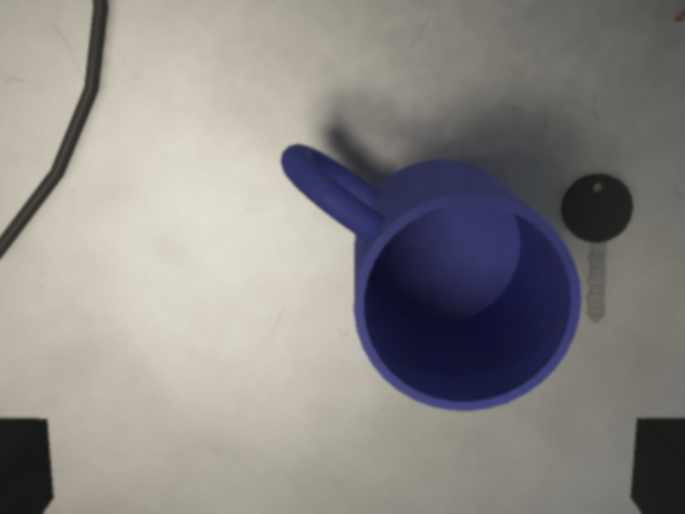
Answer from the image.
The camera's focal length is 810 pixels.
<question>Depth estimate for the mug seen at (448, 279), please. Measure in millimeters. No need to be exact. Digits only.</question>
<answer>316</answer>
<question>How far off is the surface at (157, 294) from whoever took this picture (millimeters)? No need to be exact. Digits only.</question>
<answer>323</answer>
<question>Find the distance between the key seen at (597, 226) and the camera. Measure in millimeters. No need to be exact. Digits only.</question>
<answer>310</answer>
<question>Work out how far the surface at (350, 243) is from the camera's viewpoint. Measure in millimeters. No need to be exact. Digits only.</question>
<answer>317</answer>
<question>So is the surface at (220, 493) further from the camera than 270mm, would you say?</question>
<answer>Yes.</answer>
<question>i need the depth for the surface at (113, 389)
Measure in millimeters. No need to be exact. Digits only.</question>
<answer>333</answer>
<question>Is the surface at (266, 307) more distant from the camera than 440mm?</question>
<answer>No.</answer>
